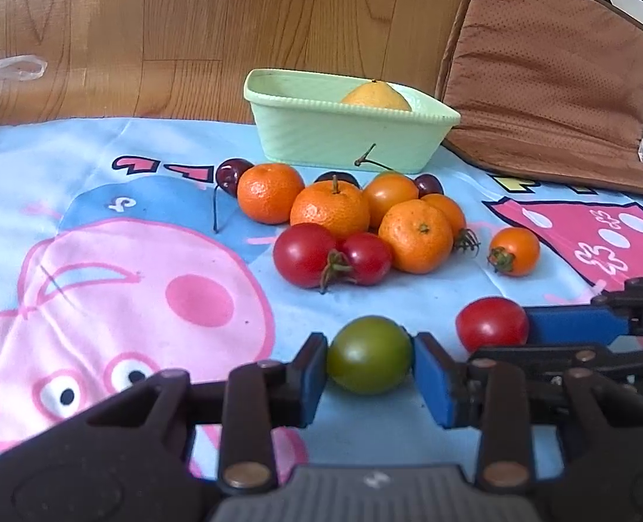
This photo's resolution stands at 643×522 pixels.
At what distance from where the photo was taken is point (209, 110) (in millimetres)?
423

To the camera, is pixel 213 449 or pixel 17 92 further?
pixel 17 92

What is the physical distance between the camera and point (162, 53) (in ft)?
1.32

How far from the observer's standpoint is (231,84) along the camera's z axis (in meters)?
0.43

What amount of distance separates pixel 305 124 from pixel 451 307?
16.6 centimetres

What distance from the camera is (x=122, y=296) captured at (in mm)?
182

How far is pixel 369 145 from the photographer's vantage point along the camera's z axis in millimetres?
312

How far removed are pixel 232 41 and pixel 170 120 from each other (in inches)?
4.28

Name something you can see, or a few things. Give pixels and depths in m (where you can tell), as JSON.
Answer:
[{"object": "pale green dish", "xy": [341, 131], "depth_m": 0.300}, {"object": "brown cushion", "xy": [553, 72], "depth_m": 0.451}, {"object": "yellow fruit", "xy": [377, 97]}, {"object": "green tomato", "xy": [370, 354], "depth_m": 0.143}]

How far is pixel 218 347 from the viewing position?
0.17 meters

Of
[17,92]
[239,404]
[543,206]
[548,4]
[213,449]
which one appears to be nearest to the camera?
[239,404]

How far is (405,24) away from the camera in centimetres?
42.5

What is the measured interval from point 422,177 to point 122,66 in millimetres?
345

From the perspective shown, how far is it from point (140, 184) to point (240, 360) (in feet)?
0.53

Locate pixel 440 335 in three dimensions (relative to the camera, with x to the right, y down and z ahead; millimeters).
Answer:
(52, 33, 186)

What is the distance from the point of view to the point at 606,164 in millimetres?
460

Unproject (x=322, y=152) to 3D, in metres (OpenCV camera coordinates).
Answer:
(0.000, -0.080, 0.317)

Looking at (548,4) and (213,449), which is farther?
(548,4)
